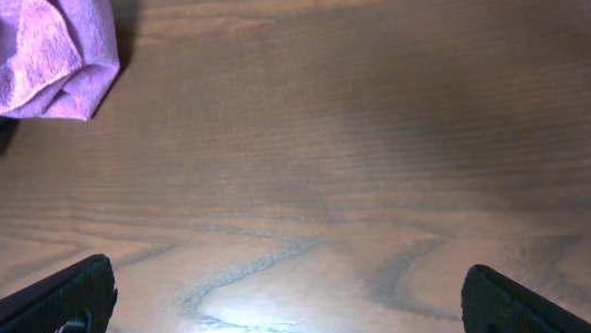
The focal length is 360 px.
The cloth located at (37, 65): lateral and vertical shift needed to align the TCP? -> 20.2 cm left, 1.9 cm up
